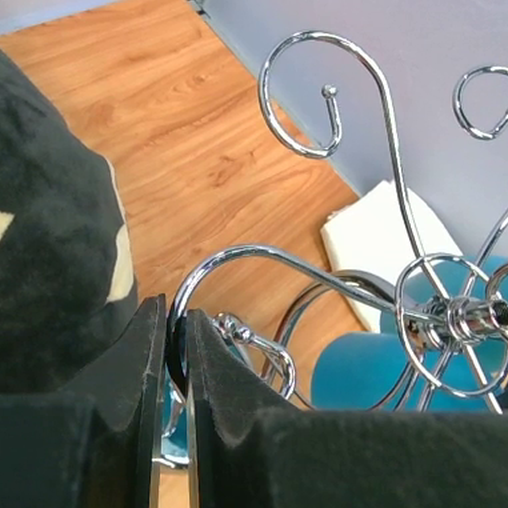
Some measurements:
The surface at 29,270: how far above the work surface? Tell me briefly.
Its height is 18.8 cm.

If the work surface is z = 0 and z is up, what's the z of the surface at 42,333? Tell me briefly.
It's 15.3 cm up.

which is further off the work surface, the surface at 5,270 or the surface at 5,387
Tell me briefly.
The surface at 5,270 is higher.

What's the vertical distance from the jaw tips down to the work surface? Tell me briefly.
The drop is 33.4 cm.

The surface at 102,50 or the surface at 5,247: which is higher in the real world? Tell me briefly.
It's the surface at 5,247.

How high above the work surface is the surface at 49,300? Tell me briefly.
It's 17.1 cm up.

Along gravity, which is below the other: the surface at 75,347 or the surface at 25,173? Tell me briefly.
The surface at 75,347 is lower.

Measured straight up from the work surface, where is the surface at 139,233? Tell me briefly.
Its height is 0.0 cm.

